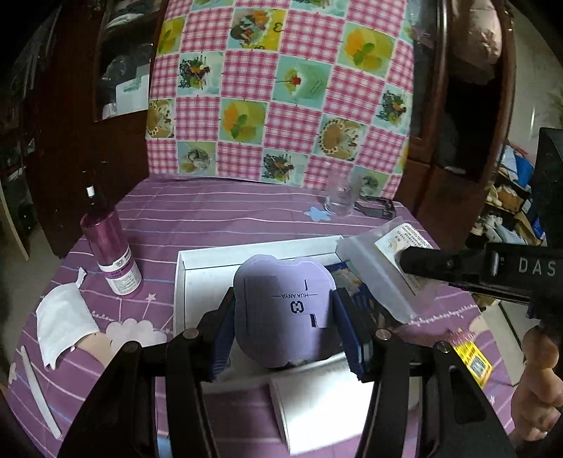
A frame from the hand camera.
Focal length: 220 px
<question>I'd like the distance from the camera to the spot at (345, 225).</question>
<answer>Roughly 46.7 centimetres.</answer>
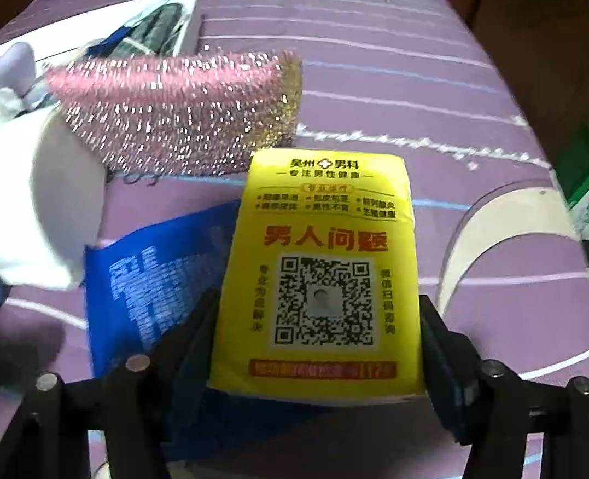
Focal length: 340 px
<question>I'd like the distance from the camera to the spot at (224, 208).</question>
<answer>Roughly 15.2 centimetres.</answer>
